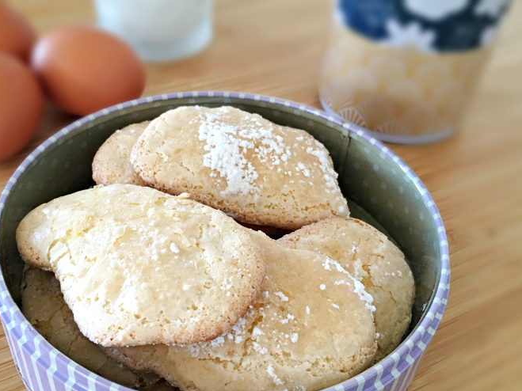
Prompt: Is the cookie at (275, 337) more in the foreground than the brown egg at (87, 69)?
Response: Yes

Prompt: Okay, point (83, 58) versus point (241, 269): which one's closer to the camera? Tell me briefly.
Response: Going with point (241, 269).

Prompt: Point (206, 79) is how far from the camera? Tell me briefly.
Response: The depth is 450 millimeters.

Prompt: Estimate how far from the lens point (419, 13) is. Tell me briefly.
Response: Approximately 343 millimeters.

